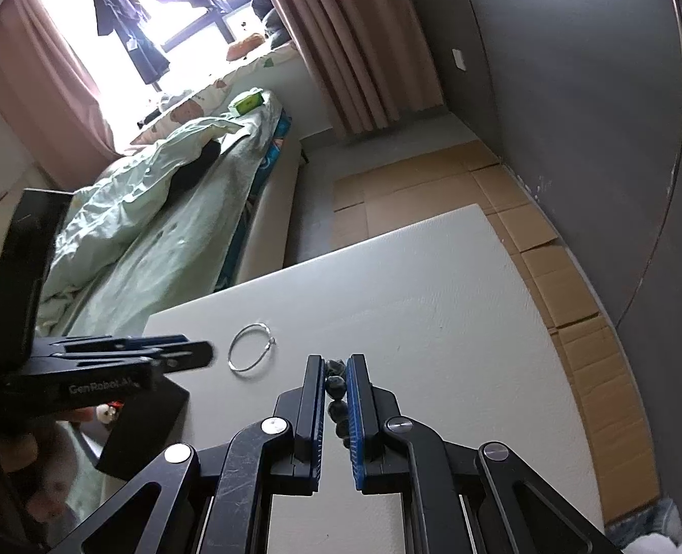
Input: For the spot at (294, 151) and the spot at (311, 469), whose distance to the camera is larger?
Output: the spot at (294, 151)
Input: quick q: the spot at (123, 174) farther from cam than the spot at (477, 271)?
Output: yes
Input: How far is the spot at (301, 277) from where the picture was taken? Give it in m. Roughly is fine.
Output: 0.31 meters
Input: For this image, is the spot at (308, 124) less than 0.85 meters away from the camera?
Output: no
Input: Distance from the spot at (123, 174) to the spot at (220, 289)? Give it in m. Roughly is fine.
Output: 0.89 meters
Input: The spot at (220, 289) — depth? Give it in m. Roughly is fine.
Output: 0.61 meters
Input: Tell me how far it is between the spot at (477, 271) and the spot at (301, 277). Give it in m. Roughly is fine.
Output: 0.17 meters
